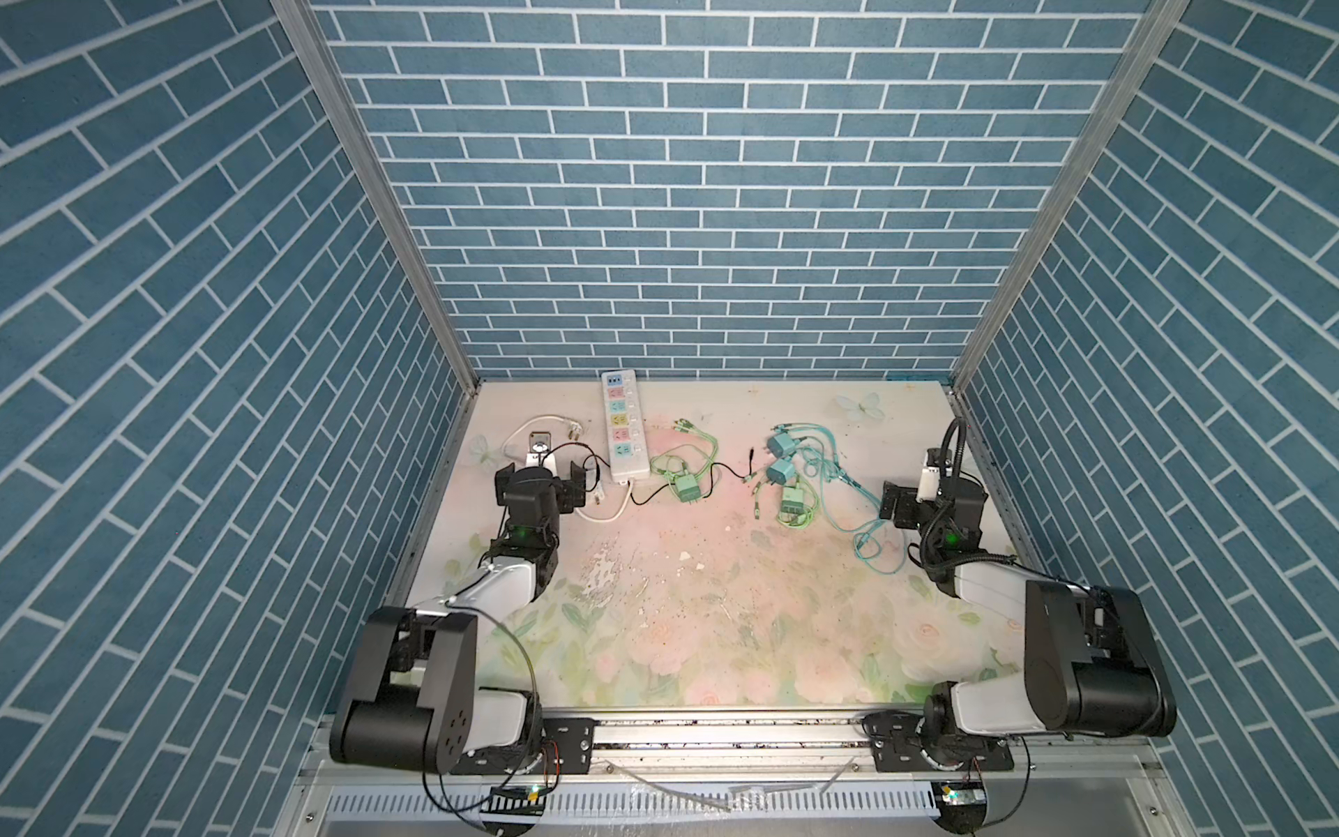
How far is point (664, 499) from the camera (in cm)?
103.7
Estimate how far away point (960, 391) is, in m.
1.294
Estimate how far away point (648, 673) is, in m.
0.821
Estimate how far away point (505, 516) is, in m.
0.699
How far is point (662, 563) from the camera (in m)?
0.937
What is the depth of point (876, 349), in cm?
120.4
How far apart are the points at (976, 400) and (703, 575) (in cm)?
79.0
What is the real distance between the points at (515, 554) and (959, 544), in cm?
61.7
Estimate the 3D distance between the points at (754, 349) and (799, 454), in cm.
29.0
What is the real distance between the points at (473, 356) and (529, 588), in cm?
77.4
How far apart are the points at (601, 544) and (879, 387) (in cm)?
76.3
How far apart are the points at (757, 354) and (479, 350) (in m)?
0.657
